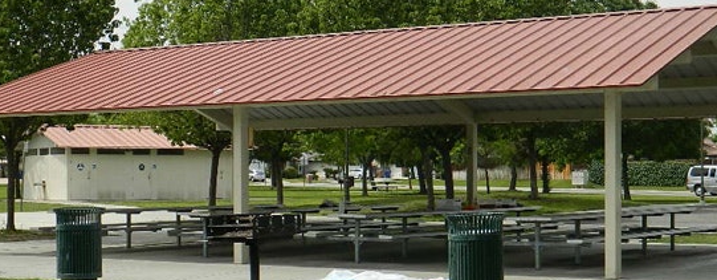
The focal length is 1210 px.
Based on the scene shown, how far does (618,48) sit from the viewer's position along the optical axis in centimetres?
1694

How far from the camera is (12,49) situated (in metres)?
27.5

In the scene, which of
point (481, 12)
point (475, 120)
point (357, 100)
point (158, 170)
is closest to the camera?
point (357, 100)

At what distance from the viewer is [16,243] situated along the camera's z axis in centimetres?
2492

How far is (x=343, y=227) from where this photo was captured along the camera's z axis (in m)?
19.9

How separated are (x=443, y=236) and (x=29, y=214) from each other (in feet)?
69.8

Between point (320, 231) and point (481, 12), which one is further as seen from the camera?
point (481, 12)

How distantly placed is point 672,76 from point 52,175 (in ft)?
110

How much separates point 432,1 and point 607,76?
20811mm

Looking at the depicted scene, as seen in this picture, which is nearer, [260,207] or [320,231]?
[320,231]

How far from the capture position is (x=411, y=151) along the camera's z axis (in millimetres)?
47061

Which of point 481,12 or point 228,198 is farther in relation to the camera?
point 228,198

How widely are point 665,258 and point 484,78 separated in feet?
16.8

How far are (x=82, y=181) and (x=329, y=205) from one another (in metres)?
21.4

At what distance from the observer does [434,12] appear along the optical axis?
1372 inches

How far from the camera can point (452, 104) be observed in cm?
2362

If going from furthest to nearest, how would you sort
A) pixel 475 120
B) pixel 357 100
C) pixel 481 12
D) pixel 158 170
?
1. pixel 158 170
2. pixel 481 12
3. pixel 475 120
4. pixel 357 100

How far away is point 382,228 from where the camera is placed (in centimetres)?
2099

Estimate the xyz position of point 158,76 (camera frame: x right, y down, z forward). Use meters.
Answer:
(-3.56, -1.13, 21.60)

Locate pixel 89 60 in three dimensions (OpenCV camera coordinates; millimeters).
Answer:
(-5543, -1638, 25005)

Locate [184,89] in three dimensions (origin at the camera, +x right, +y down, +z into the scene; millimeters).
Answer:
(-2846, -826, 19893)

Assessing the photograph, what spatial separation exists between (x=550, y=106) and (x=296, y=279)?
343 inches

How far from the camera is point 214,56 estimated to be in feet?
74.9
